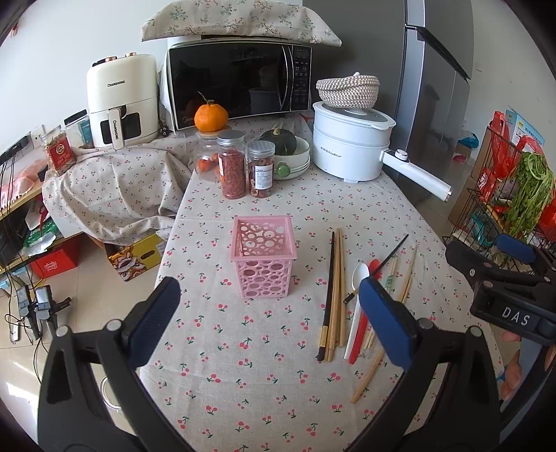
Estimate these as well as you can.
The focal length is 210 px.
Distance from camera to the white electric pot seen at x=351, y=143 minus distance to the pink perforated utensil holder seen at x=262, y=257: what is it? Roughly 0.230 meters.
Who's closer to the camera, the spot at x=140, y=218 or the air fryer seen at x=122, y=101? The air fryer seen at x=122, y=101 sits closer.
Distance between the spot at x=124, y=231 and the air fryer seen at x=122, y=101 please That's roughly 0.401 meters.
